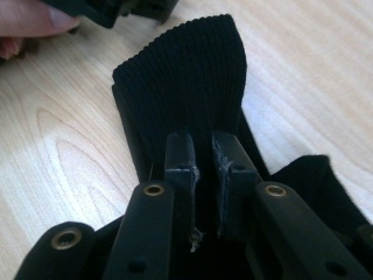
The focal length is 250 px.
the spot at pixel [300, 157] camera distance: 5.9 inches
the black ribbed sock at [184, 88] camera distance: 4.4 inches
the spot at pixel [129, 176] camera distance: 6.0 inches
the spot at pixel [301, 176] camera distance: 5.1 inches
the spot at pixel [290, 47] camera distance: 6.9 inches
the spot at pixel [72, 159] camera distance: 6.2 inches
